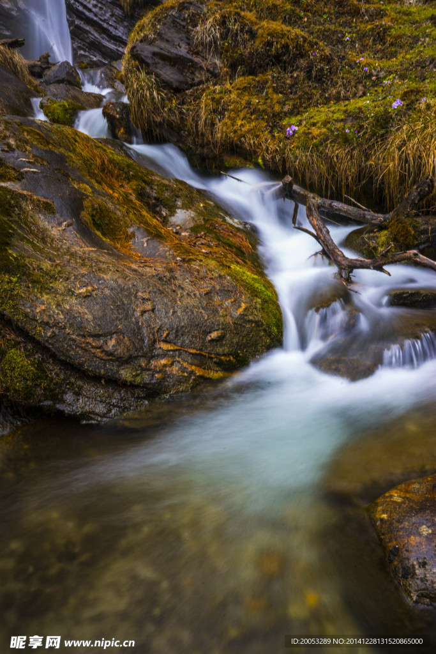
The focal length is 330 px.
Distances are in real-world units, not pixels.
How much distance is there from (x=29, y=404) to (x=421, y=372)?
3.56 meters

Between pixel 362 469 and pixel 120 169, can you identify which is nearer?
pixel 362 469

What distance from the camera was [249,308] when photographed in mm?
3395

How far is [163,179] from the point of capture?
5.07 m

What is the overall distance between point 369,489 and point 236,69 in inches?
343

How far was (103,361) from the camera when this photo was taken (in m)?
2.65

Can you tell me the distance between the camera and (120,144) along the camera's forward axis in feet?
19.8

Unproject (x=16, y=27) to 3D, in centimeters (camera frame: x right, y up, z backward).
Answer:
(-1106, 1644, -1800)

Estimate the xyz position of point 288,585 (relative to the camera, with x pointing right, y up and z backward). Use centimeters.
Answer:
(32, -120, -151)

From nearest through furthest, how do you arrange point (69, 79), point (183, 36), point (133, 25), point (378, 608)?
point (378, 608) < point (183, 36) < point (69, 79) < point (133, 25)

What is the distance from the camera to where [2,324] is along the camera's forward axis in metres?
2.49

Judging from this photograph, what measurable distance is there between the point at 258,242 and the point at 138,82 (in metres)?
5.00

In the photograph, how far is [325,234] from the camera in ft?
15.2

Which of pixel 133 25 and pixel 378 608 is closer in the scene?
pixel 378 608

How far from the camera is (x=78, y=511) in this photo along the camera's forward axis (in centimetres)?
190

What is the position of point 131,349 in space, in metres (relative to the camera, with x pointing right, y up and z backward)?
(-0.73, -0.19, -2.76)

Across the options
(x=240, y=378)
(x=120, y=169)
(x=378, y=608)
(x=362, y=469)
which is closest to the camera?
(x=378, y=608)

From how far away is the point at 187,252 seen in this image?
3785mm

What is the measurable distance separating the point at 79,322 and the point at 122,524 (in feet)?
4.91

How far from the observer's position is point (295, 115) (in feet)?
22.1

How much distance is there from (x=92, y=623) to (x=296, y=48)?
9.65 meters

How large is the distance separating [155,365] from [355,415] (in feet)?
5.88

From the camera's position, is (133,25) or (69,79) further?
(133,25)
